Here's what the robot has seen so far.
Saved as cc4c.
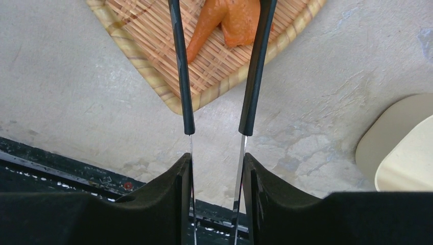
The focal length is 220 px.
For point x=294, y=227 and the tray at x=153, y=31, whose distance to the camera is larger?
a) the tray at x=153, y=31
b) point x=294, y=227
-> a) the tray at x=153, y=31
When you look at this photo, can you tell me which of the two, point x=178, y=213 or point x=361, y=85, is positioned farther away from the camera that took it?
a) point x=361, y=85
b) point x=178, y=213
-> a) point x=361, y=85
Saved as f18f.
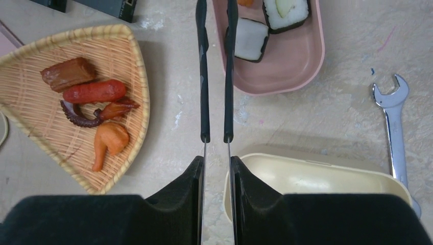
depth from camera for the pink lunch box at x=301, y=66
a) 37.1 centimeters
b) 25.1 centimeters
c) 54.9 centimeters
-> b) 25.1 centimeters
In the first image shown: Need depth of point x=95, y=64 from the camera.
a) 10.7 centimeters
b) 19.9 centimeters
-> b) 19.9 centimeters
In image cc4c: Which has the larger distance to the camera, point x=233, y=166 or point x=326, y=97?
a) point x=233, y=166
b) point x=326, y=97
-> a) point x=233, y=166
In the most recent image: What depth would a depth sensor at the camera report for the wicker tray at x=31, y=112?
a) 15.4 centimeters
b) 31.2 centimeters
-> b) 31.2 centimeters
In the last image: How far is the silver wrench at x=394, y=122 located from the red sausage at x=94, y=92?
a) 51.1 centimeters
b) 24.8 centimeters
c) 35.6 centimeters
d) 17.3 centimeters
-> c) 35.6 centimeters
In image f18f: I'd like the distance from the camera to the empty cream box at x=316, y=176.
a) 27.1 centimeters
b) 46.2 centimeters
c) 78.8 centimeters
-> a) 27.1 centimeters
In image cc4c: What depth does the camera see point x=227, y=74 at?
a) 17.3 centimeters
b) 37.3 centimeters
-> a) 17.3 centimeters
